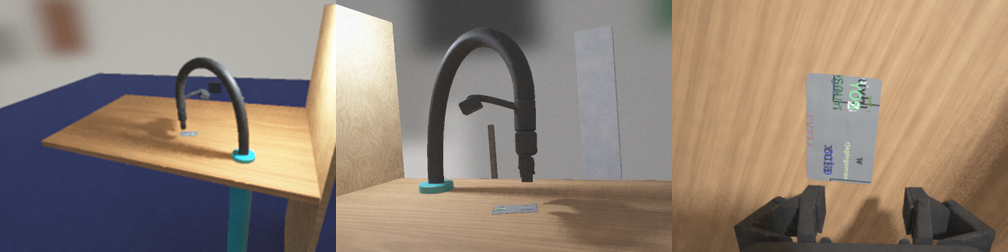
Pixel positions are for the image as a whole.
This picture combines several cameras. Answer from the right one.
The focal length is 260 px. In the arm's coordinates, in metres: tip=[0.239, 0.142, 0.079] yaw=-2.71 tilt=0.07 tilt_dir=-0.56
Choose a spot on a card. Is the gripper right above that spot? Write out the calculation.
Card: pixel (841, 126)
Spot straight below the gripper: (866, 165)
Gap right in the picture ≈ -0.020 m
Gap up in the picture ≈ 0.031 m
Picture right, in the arm's axes = (cos(yaw), sin(yaw)) = (cos(-2.71), sin(-2.71)) = (-0.908, -0.418)
Picture up, in the arm's axes = (-sin(yaw), cos(yaw)) = (0.418, -0.908)
Move = gap right · picture right + gap up · picture up = -0.020 · (-0.908, -0.418) + 0.031 · (0.418, -0.908) = (0.031, -0.020) m
Target = tip + move = (0.239, 0.142) + (0.031, -0.020) = (0.270, 0.122) m
Distance to move = √(0.031² + (-0.020)²) = 0.037 m
Lined up (within 0.02 m)? 0.037 ≥ 0.02, so no
